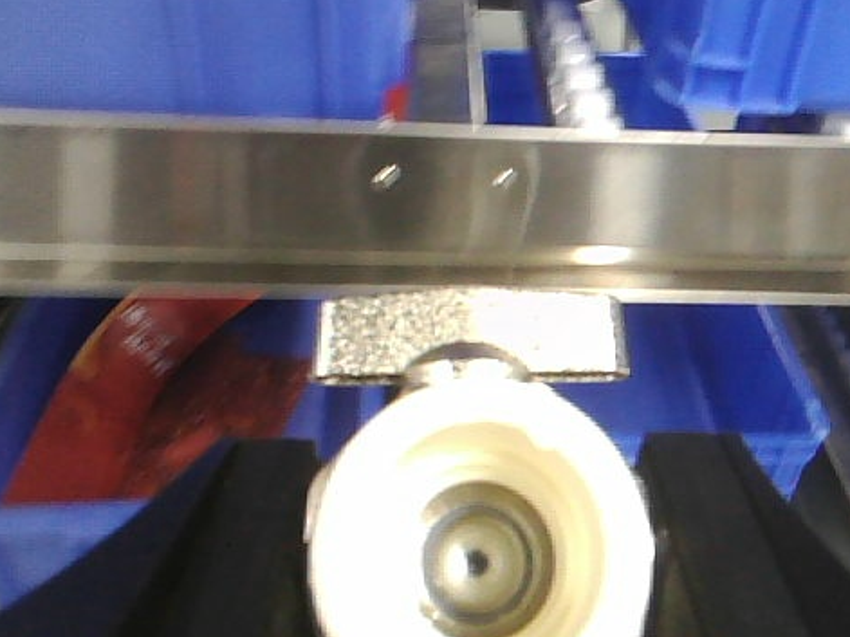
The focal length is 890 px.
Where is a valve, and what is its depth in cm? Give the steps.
Pixel: (379, 518)
Edges: (311, 499), (643, 499)
Span in pixels = 643 - 311 = 332 px
Physical span ≈ 3.6 cm
Depth = focal length * physical span / span in pixels = 890 * 3.6 / 332 = 9.7 cm
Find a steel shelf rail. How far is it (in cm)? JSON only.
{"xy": [484, 197], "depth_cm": 41.4}
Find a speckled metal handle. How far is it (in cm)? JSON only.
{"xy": [468, 338], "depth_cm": 10.4}
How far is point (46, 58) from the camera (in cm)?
38.0
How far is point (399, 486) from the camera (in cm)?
9.9
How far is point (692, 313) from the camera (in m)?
1.028
